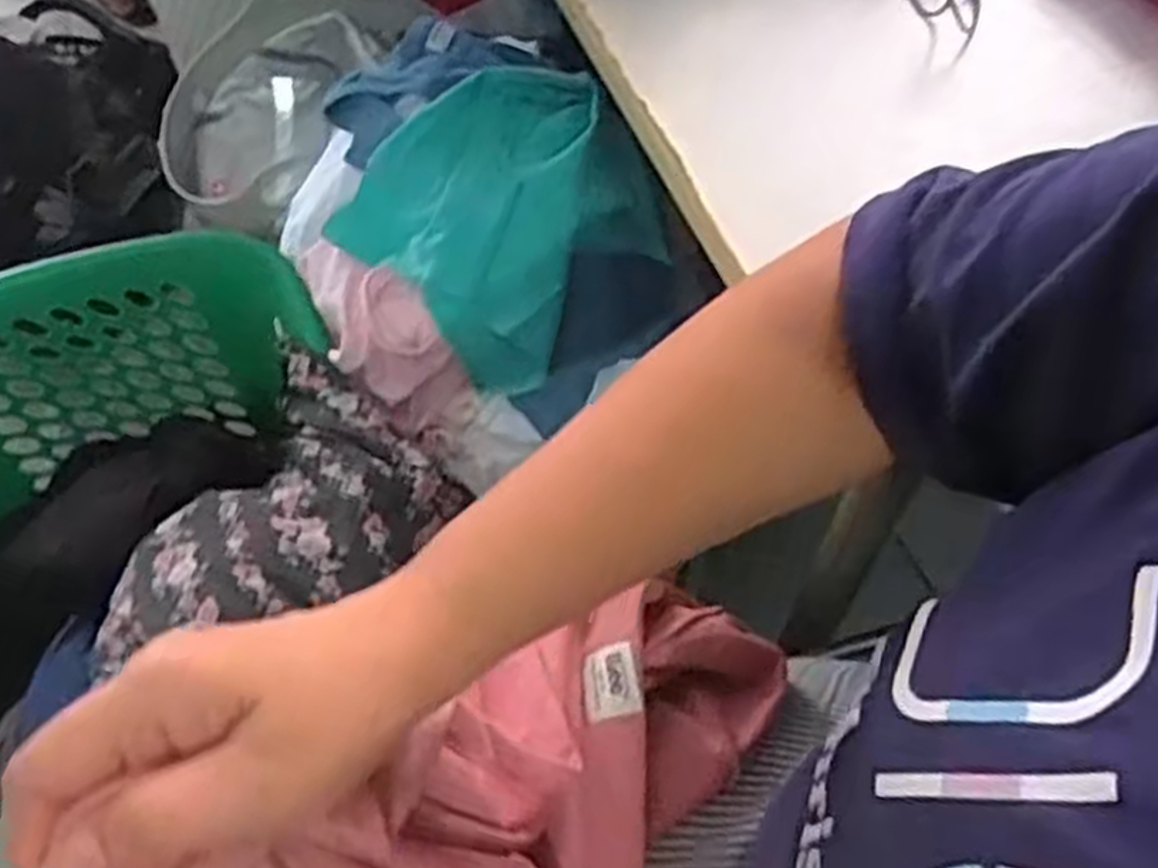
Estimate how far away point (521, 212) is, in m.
0.697
